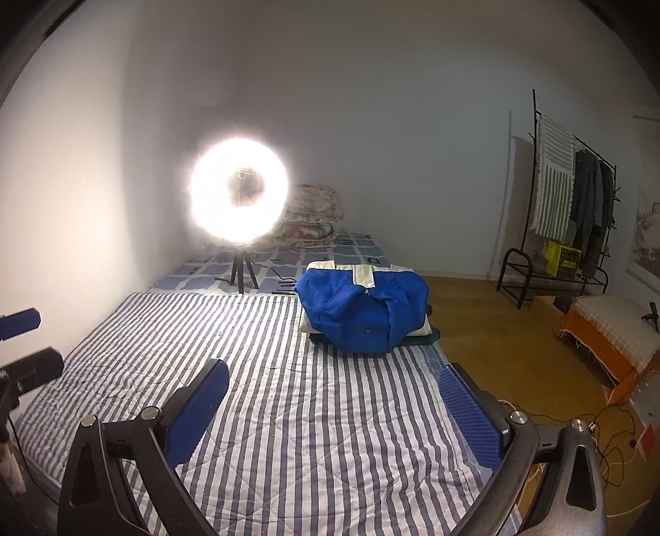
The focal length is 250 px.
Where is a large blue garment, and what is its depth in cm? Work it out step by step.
Pixel: (365, 320)
Edges: (304, 309), (425, 313)
Size in the image = sqrt((425 - 304)^2 + (313 - 309)^2) = 121 px
Physical size ≈ 27.6 cm
Distance = focal length * physical size / size in the image = 250 * 27.6 / 121 = 57.0 cm
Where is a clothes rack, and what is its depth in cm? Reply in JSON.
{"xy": [526, 269], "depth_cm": 161.0}
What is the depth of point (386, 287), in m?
0.601
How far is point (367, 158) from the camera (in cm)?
165.9
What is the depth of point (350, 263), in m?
1.176
